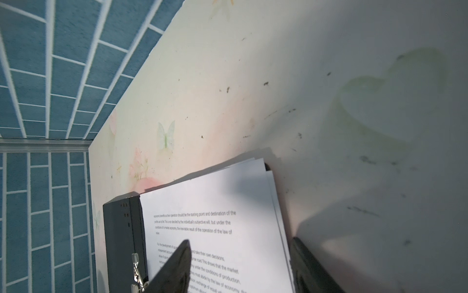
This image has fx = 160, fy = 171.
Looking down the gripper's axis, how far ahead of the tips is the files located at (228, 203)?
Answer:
About 34 millimetres.
